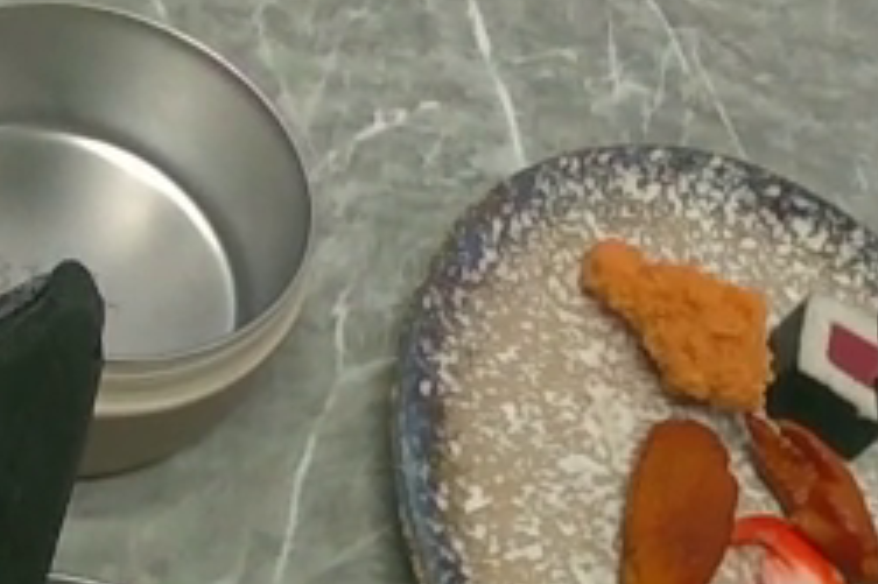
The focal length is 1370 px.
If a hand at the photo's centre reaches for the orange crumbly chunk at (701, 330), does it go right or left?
right
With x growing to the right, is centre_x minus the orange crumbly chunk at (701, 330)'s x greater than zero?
no
